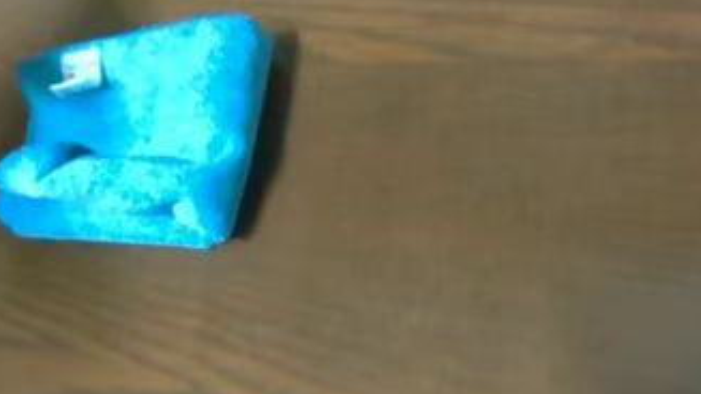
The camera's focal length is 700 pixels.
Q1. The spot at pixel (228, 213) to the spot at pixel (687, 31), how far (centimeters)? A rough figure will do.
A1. 21 cm

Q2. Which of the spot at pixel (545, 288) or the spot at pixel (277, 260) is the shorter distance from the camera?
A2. The spot at pixel (545, 288)

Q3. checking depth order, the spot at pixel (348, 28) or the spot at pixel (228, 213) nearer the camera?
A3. The spot at pixel (228, 213)

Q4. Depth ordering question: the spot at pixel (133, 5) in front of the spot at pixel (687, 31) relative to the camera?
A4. No

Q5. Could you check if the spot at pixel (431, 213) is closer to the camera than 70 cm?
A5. Yes

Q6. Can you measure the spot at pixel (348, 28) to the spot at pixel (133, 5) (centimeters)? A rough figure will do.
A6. 18 cm

